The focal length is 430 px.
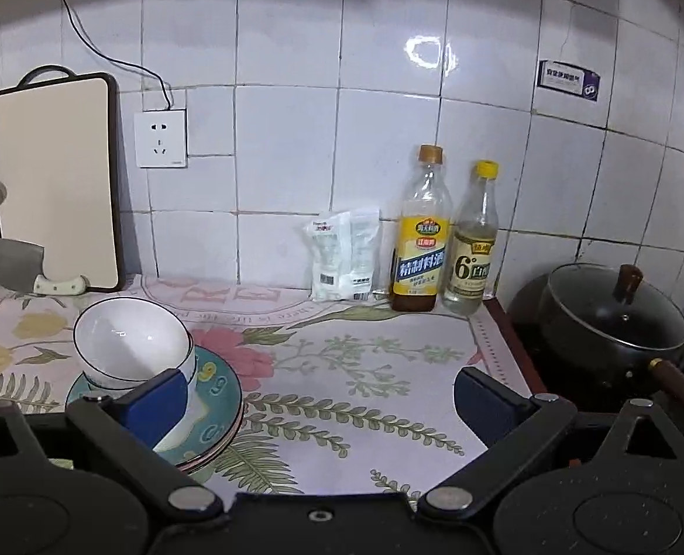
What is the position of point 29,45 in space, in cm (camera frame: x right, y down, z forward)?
(-52.0, -39.5, 51.2)

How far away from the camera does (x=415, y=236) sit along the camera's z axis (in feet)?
2.08

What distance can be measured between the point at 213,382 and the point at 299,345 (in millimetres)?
157

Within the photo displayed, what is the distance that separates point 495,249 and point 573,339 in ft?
0.77

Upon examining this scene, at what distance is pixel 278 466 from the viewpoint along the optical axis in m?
0.41

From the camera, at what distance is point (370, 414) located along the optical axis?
491 millimetres

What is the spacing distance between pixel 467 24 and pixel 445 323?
18.21 inches

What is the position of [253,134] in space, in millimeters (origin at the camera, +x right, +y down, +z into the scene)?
(-132, -216, 620)

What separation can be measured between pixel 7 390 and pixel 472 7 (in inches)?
33.31

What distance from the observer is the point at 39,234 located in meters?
0.63

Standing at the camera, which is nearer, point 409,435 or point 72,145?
point 409,435

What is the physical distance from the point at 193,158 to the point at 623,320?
0.67 metres

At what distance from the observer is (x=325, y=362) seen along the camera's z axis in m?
0.57

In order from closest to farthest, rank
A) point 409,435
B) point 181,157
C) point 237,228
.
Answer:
1. point 409,435
2. point 181,157
3. point 237,228

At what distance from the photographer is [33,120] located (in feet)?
1.83

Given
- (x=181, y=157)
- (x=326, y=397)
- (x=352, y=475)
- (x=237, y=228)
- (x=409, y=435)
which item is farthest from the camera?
(x=237, y=228)

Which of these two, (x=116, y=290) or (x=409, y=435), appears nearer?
(x=409, y=435)

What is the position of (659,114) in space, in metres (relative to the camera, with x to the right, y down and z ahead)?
(0.577, -0.290, 0.587)

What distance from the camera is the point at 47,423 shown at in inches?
3.05

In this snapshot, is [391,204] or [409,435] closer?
[409,435]

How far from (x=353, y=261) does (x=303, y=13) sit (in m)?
0.38

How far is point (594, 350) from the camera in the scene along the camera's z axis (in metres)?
0.50

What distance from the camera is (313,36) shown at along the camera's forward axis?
551 millimetres
